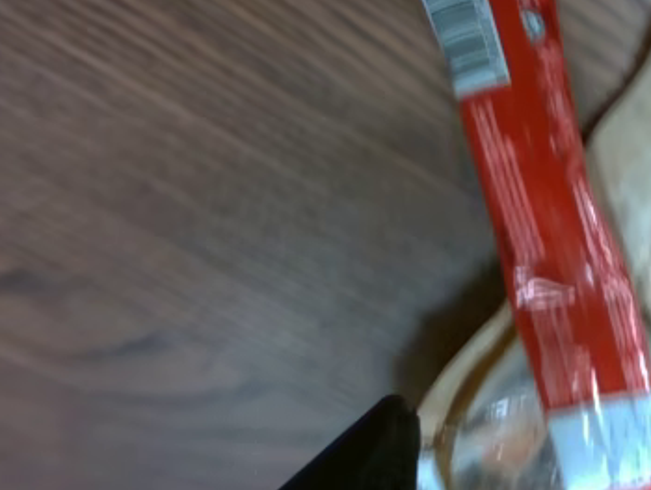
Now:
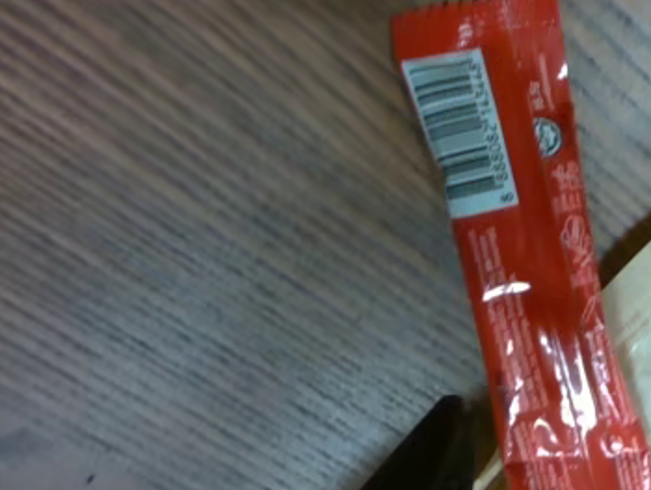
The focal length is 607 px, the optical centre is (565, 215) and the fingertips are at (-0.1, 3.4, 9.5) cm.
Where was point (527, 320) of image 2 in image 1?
[523, 182]
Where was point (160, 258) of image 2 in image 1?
[228, 190]
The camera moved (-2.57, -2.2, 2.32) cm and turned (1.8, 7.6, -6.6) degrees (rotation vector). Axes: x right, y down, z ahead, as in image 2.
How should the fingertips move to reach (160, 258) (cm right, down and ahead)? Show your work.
Same point in image 1: (228, 190)
Lens distortion: small
Without the rotation = (228, 190) rotated by (-1.8, -7.6, 6.6) degrees = (119, 161)
Parallax in y = 161 − 258 = -97 px
Pixels from centre = 161 − 215 = -54 px
Depth = (focal length × move down − pixels from centre × move ahead) ÷ parallax = (607 × (-2.2) − (-54) × 2.32) ÷ (-97) = (-1335.4 − (-125.28)) ÷ (-97) = -1210.12 ÷ (-97) = 12.5 cm
Right of the camera = (x − centre x) × depth ÷ focal length = (160 − 565) × 12.5 ÷ 607 = -8.3 cm
Down from the camera = (y − centre y) × depth ÷ focal length = (258 − 215) × 12.5 ÷ 607 = 0.9 cm
Offset = (right, down, depth) − fingertips = (-8.3, 0.9, 12.5) − (-0.1, 3.4, 9.5) = (-8.2, -2.5, 3.0) cm
Between the fingers? no
